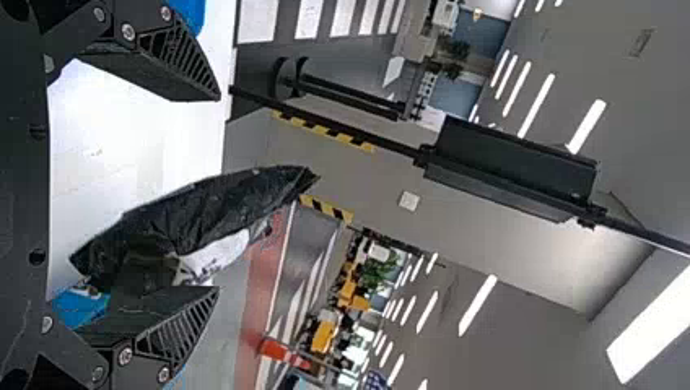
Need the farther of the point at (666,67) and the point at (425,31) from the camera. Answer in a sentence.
Of the point at (666,67) and the point at (425,31), the one with the larger depth is the point at (425,31).
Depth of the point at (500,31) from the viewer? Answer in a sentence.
The range from the camera to the point at (500,31) is 10.80 metres.
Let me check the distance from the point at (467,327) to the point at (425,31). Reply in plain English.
Straight-line distance, the point at (467,327) to the point at (425,31): 6.68 metres.
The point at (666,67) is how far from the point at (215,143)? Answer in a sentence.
Taking depth into account, the point at (215,143) and the point at (666,67) are 3.68 metres apart.
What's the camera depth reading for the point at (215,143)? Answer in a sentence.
The distance from the camera to the point at (215,143) is 0.66 metres.
